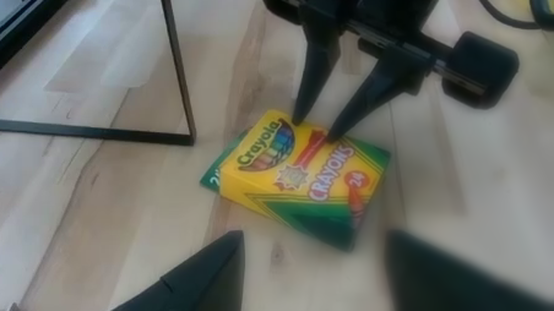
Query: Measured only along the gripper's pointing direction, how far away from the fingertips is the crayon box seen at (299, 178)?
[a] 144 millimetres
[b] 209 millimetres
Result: a
